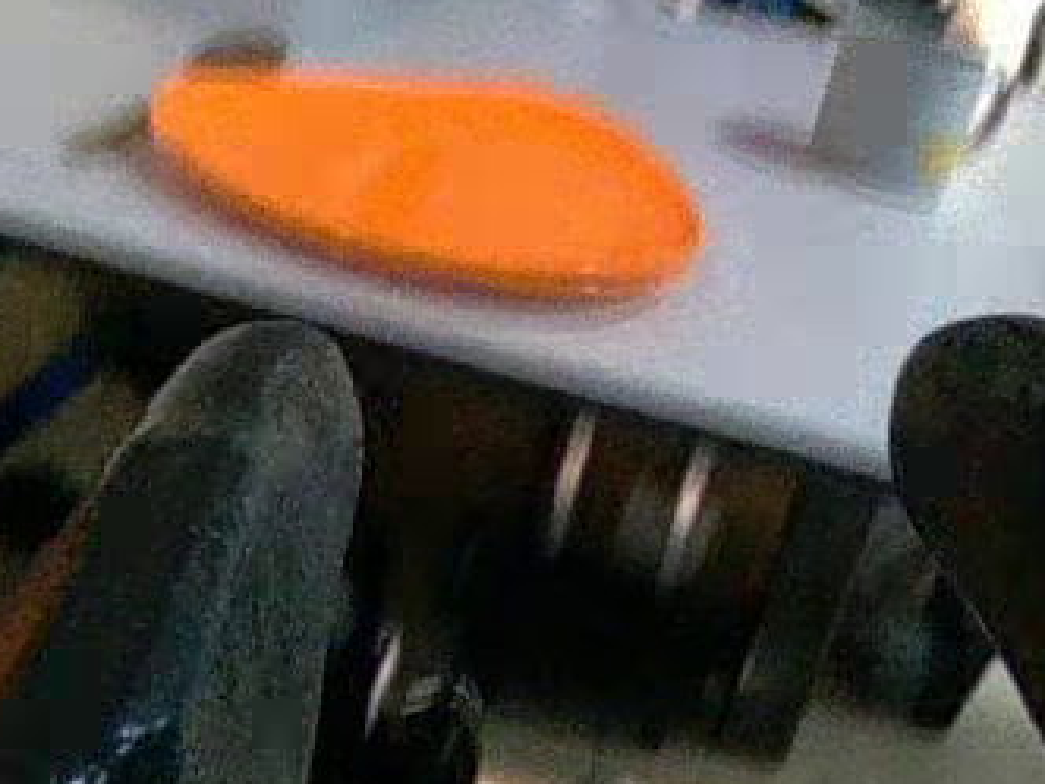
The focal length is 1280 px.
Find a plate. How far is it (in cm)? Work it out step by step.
Position in the image: (423, 168)
Edges: (146, 127), (704, 224)
Apparent size = √((704 − 146)² + (224 − 127)²) = 566 px
Real size ≈ 22.1 cm
Depth = focal length × real size ÷ apparent size = 1280 × 22.1 ÷ 566 = 50.0 cm
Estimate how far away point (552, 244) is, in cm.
47.2
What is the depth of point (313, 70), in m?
0.643
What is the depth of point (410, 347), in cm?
40.5
